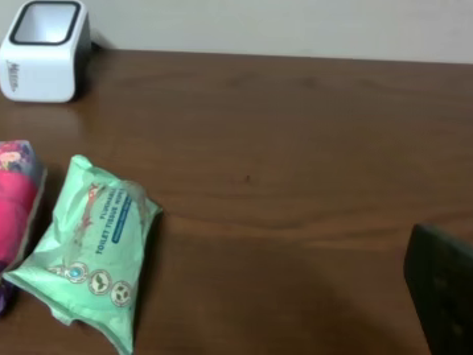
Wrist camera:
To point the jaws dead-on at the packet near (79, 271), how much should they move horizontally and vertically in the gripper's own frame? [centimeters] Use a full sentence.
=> To center the packet near (79, 271) on the tool axis, the gripper moves 5.7 centimeters left and 11.1 centimeters down.
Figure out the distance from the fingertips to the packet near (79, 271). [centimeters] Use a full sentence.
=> The distance from the fingertips to the packet near (79, 271) is 16.8 centimeters.
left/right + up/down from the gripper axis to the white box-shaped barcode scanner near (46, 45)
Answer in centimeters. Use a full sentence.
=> The sideways and vertical offset from the gripper's axis to the white box-shaped barcode scanner near (46, 45) is 14.7 centimeters left and 5.2 centimeters down.
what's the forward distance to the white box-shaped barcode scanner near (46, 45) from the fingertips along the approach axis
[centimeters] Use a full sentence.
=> Ignoring sideways offset, the white box-shaped barcode scanner near (46, 45) is ahead of the fingertips along the tool axis by 38.1 centimeters.
